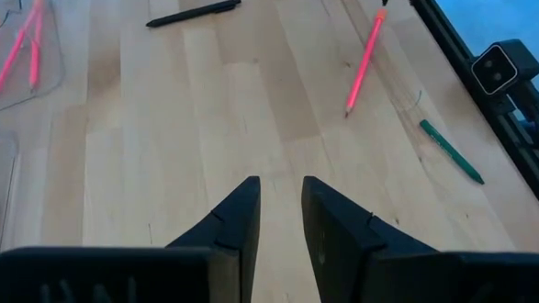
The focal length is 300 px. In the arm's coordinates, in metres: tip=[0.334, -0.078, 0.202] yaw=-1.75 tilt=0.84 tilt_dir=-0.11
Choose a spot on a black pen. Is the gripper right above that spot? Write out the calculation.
Black pen: at (225, 5)
Going straight down, the gripper lands at: (282, 259)
Offset right in the picture ≈ -0.070 m
Offset up in the picture ≈ 0.350 m
Picture right, in the arm's axes = (cos(yaw), sin(yaw)) = (cos(-1.75), sin(-1.75)) = (-0.178, -0.984)
Picture up, in the arm's axes = (-sin(yaw), cos(yaw)) = (0.984, -0.178)
Move = offset right * picture right + offset up * picture up = -0.070 * (-0.178, -0.984) + 0.350 * (0.984, -0.178) = (0.357, 0.007) m
Goal = tip + move = (0.334, -0.078) + (0.357, 0.007) = (0.691, -0.071) m
Distance to move = sqrt(0.357^2 + 0.007^2) = 0.357 m
Lined up (within 0.02 m)? 0.357 >= 0.02, so no
